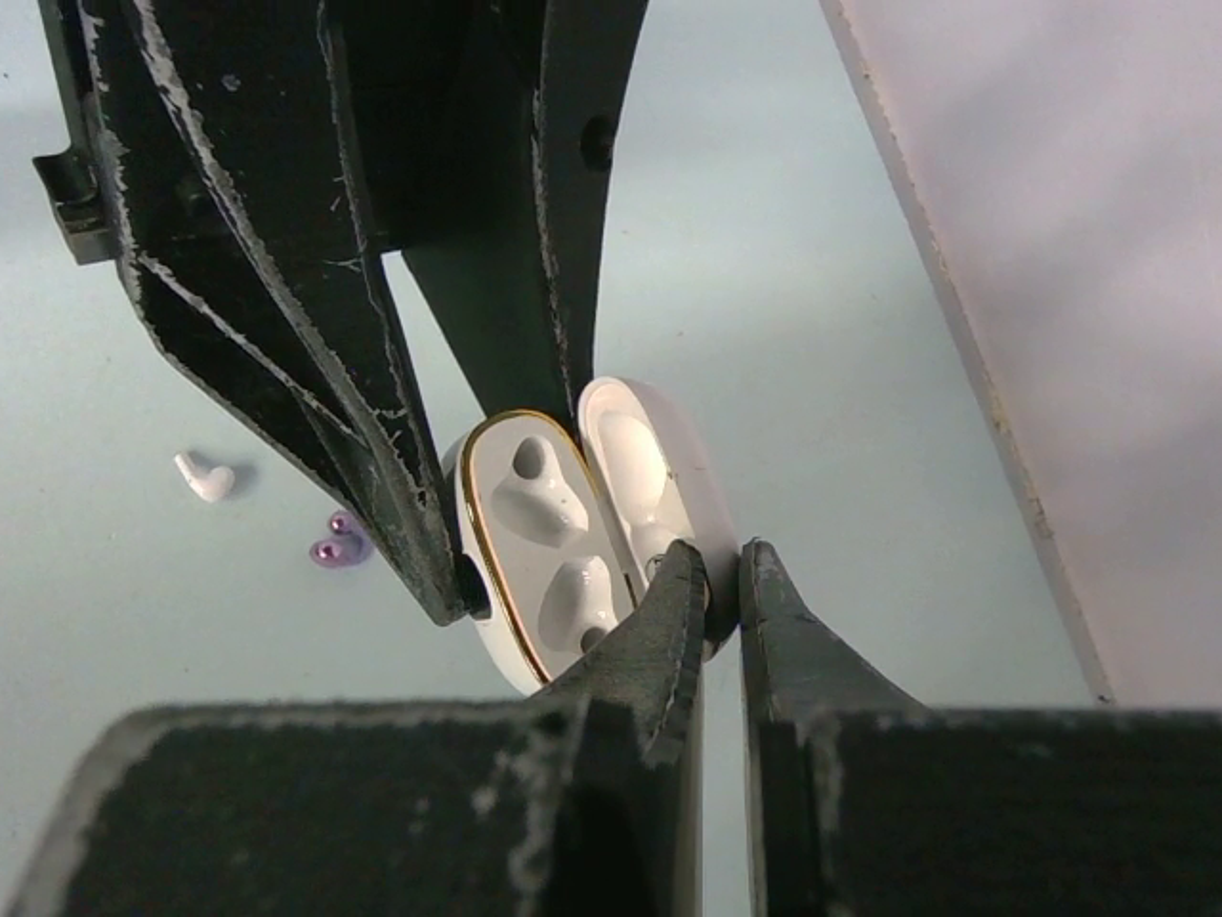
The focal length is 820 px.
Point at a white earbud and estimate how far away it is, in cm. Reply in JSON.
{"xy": [207, 478], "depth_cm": 40.9}
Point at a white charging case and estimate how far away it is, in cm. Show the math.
Pixel: (571, 516)
Opposite edges: (477, 569), (709, 473)
Span in pixels = √((709 − 477)² + (569 − 473)²) = 251 px
Real span ≈ 4.4 cm
Distance from the camera = focal length × real span / span in pixels = 820 × 4.4 / 251 = 14.4 cm
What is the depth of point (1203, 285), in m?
0.47
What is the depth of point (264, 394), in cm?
14.8
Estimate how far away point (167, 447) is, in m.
0.41
